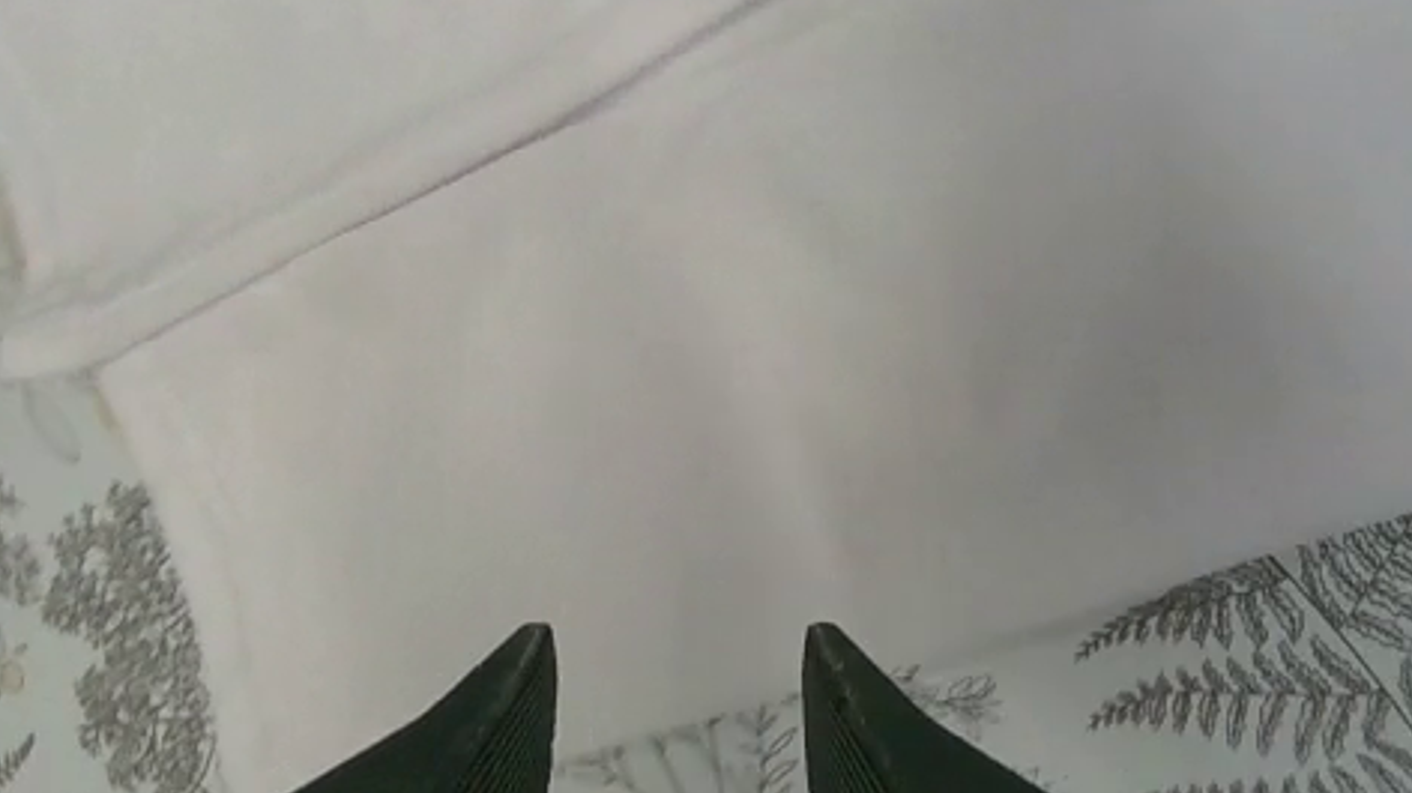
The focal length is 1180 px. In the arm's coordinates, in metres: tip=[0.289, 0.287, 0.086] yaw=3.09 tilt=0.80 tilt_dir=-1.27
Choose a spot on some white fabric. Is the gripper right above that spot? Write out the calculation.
White fabric: pixel (1141, 213)
Going straight down, the gripper lands at: (815, 551)
Gap right in the image ≈ 0.054 m
Gap up in the image ≈ 0.059 m
Image right, in the arm's axes = (cos(yaw), sin(yaw)) = (cos(3.09), sin(3.09)) = (-0.999, 0.052)
Image up, in the arm's axes = (-sin(yaw), cos(yaw)) = (-0.052, -0.999)
Move = gap right * image right + gap up * image up = 0.054 * (-0.999, 0.052) + 0.059 * (-0.052, -0.999) = (-0.057, -0.056) m
Target = tip + move = (0.289, 0.287) + (-0.057, -0.056) = (0.232, 0.231) m
Distance to move = sqrt((-0.057)^2 + (-0.056)^2) = 0.080 m
Lined up (within 0.02 m)? 0.080 >= 0.02, so no
